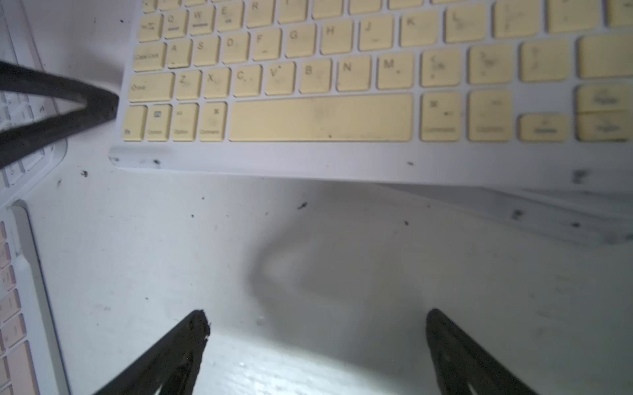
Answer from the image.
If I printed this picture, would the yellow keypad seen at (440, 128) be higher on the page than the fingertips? Yes.
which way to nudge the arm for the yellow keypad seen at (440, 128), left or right Right for the yellow keypad seen at (440, 128).
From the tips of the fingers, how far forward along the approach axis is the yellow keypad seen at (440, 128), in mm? That'd be 22 mm.
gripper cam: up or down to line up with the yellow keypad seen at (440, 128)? The answer is up.
